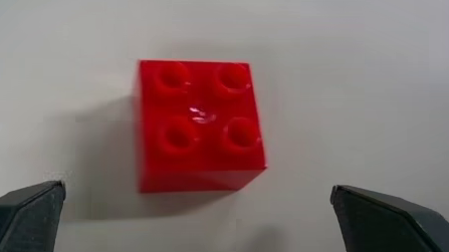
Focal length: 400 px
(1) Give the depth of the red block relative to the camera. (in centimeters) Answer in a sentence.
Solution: That's 9.8 centimeters.
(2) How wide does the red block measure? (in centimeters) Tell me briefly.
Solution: Around 3.0 centimeters, I'd say.
